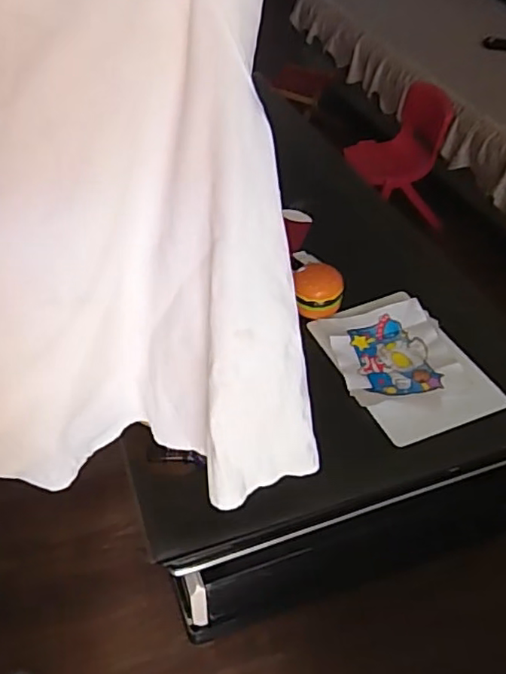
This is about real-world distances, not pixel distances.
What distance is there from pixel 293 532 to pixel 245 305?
1.784 ft

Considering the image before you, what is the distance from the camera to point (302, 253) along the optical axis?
1.21 metres

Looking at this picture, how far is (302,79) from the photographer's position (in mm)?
2335

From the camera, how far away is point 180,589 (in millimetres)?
1067

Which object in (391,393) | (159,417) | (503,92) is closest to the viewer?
(159,417)

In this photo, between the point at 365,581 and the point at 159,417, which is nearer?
the point at 159,417

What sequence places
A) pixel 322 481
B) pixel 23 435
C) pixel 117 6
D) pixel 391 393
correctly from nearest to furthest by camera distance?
pixel 117 6 → pixel 23 435 → pixel 322 481 → pixel 391 393

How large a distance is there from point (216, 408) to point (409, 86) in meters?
1.80

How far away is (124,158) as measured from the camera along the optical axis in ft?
1.09

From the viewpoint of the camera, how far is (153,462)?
889 mm

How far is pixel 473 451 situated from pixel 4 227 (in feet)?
2.46

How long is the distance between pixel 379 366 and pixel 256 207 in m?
0.69

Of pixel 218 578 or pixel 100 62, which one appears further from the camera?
pixel 218 578

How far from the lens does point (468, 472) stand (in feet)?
2.98

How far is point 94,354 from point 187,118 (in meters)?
0.24

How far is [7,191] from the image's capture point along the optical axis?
1.083 feet

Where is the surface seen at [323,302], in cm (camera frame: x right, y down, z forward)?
(11.8, -6.0, 103.7)

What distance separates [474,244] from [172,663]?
4.624 feet

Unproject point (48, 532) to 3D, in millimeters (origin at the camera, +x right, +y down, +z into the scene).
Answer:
(-436, 415, 1199)

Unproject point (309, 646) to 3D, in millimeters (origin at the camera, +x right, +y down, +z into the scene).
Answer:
(95, 549, 1062)

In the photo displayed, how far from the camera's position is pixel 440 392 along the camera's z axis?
94.4cm

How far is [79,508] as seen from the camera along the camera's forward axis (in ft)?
4.05

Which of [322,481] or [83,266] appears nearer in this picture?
[83,266]
